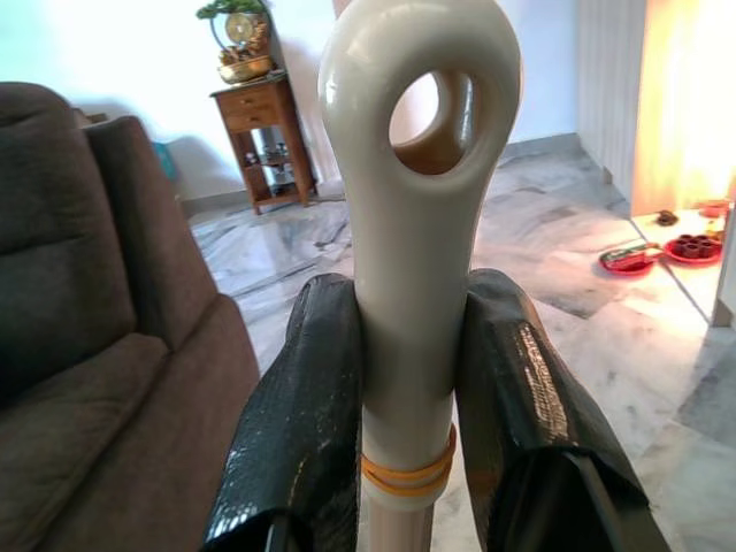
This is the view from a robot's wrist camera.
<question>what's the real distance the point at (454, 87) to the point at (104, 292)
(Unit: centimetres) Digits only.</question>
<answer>80.3</answer>
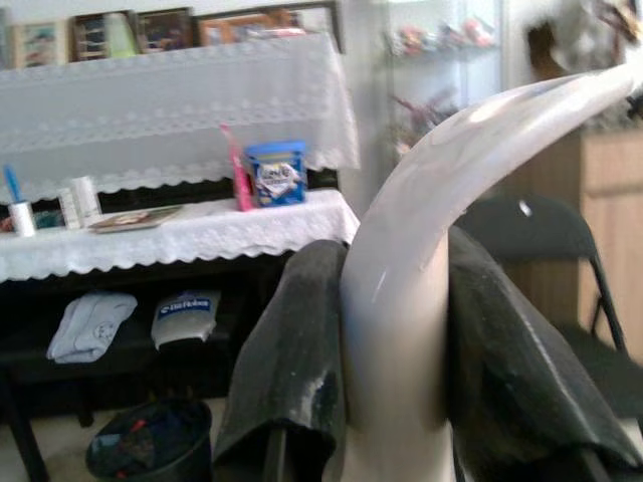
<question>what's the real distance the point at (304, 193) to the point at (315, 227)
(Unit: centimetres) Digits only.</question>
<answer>12.3</answer>
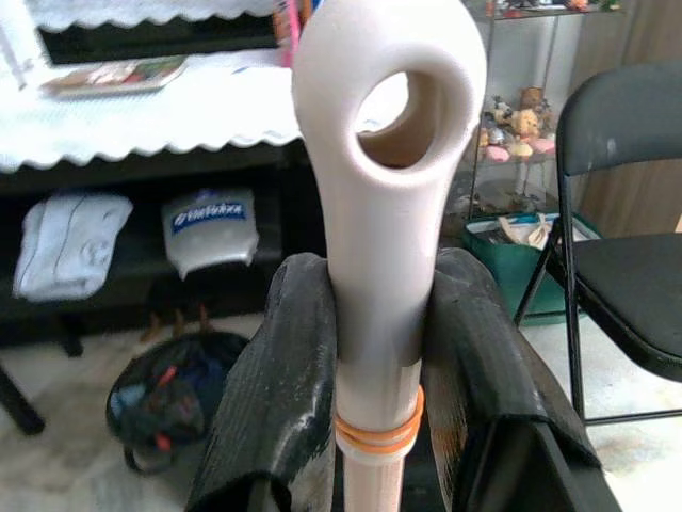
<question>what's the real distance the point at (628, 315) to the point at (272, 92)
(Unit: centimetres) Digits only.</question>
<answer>65.9</answer>
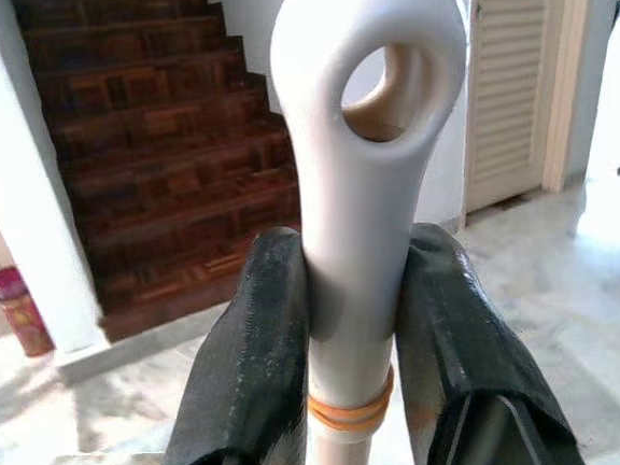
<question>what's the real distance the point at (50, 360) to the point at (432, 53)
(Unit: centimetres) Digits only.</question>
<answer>151.7</answer>
